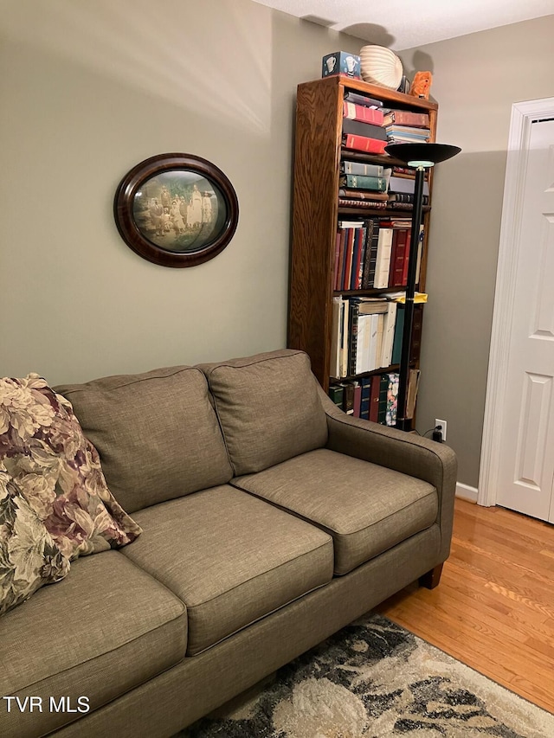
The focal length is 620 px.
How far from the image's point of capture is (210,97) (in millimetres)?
2615

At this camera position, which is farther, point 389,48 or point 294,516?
point 389,48

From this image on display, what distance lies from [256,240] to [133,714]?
2.04 m

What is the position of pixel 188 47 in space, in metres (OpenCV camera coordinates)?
(-0.36, -1.30, 2.50)

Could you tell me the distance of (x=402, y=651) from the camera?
6.96 feet

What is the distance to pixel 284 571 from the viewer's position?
181cm

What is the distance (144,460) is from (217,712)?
801 mm

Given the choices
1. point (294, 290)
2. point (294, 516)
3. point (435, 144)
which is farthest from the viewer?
point (294, 290)

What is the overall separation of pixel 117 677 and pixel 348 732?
75cm

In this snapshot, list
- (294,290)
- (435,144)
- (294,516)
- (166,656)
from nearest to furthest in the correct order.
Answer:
(166,656) < (294,516) < (435,144) < (294,290)

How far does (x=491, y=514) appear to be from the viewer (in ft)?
10.5

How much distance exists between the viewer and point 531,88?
2.86 m

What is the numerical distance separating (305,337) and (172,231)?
0.85m

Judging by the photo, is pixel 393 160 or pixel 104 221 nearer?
pixel 104 221

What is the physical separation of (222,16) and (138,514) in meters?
2.04

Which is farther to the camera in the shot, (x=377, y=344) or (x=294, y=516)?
(x=377, y=344)

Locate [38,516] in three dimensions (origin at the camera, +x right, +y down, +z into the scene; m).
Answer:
(-0.62, 0.38, 1.59)

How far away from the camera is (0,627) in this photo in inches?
56.1

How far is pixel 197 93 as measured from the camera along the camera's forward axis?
8.42ft

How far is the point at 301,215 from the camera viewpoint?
294 centimetres

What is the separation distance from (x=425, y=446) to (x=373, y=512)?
45 cm

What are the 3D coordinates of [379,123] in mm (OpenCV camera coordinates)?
(486, -1165, 2924)

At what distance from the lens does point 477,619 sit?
2318 mm
